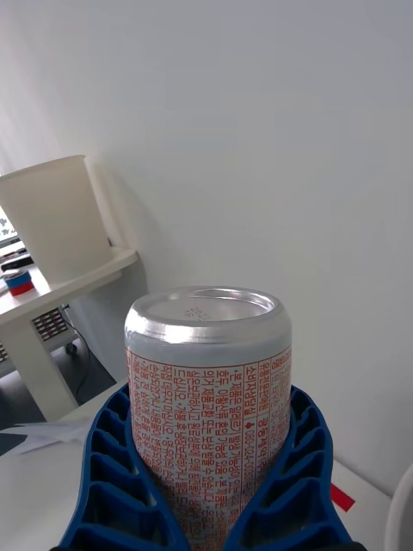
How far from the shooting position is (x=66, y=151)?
775 mm

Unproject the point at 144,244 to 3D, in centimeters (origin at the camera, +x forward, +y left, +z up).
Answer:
(64.6, 11.5, 6.0)

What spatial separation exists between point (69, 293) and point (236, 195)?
452 mm

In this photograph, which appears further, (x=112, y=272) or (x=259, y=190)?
(x=112, y=272)

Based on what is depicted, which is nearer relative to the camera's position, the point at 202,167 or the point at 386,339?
the point at 386,339

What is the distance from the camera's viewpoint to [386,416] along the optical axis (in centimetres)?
33.8

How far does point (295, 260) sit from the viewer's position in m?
0.35

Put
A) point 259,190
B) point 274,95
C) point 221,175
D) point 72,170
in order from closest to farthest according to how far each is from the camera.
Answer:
point 274,95 → point 259,190 → point 221,175 → point 72,170

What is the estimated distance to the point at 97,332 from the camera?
1118 millimetres

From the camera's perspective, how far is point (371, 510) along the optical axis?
1.296 feet

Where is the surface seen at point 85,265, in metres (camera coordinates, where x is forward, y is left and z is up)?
(0.687, 0.244, 0.022)

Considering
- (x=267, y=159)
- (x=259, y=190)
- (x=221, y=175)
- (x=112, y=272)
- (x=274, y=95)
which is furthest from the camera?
(x=112, y=272)

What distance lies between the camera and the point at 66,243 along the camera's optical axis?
25.78 inches

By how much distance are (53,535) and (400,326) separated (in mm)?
549

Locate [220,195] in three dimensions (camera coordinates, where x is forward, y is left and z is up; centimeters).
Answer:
(40.7, -1.9, 9.7)

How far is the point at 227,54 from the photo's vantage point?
0.31m

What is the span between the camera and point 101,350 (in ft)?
3.88

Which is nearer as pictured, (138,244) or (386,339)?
(386,339)

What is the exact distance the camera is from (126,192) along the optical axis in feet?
2.01

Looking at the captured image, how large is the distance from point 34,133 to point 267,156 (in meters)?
0.81

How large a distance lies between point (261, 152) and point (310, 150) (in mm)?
58

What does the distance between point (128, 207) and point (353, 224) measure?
1.484 ft

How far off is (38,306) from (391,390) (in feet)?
1.99
